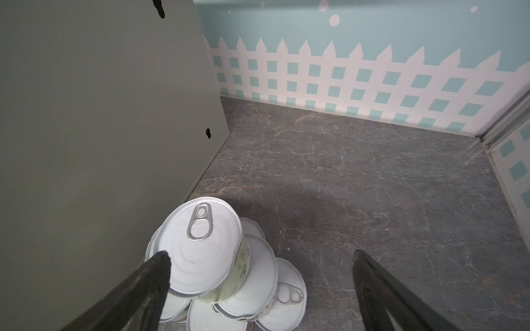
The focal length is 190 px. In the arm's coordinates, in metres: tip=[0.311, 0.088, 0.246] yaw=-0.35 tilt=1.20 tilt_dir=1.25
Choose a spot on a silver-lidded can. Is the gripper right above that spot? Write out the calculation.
Silver-lidded can: at (251, 301)
Spot straight below the gripper: (268, 297)
Offset right in the picture ≈ -0.017 m
Offset up in the picture ≈ -0.003 m
Picture right, in the arm's axes = (cos(yaw), sin(yaw)) = (cos(-0.35), sin(-0.35)) = (0.939, -0.343)
Picture up, in the arm's axes = (-sin(yaw), cos(yaw)) = (0.343, 0.939)
Move = offset right × picture right + offset up × picture up = -0.017 × (0.939, -0.343) + (-0.003) × (0.343, 0.939) = (-0.017, 0.003) m
Target = tip + move = (0.311, 0.088) + (-0.017, 0.003) = (0.294, 0.091) m
Distance to move = √((-0.017)² + 0.003²) = 0.017 m
Lined up (within 0.02 m)? 0.017 < 0.02, so yes
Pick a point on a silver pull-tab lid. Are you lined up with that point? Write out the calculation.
Silver pull-tab lid: at (201, 214)
Spot straight below the gripper: (268, 297)
Offset right in the picture ≈ -0.056 m
Offset up in the picture ≈ 0.052 m
Picture right, in the arm's axes = (cos(yaw), sin(yaw)) = (cos(-0.35), sin(-0.35)) = (0.939, -0.343)
Picture up, in the arm's axes = (-sin(yaw), cos(yaw)) = (0.343, 0.939)
Move = offset right × picture right + offset up × picture up = -0.056 × (0.939, -0.343) + 0.052 × (0.343, 0.939) = (-0.035, 0.068) m
Target = tip + move = (0.311, 0.088) + (-0.035, 0.068) = (0.276, 0.156) m
Distance to move = √((-0.035)² + 0.068²) = 0.076 m
Lined up (within 0.02 m)? 0.076 ≥ 0.02, so no
